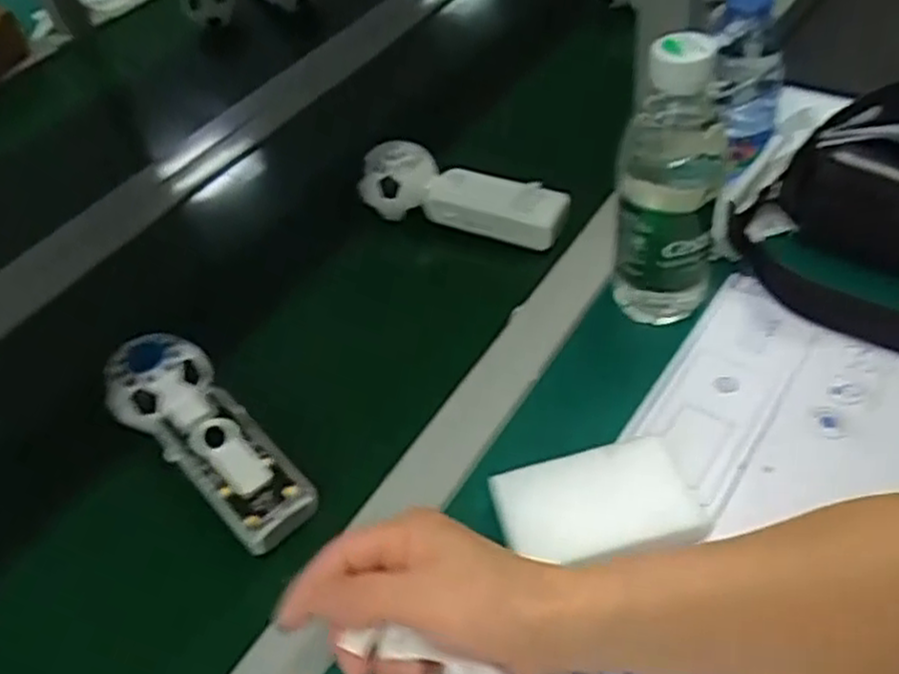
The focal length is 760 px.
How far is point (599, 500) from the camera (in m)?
0.401
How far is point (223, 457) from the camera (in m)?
0.440
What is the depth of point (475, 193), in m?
0.568
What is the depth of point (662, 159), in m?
0.430
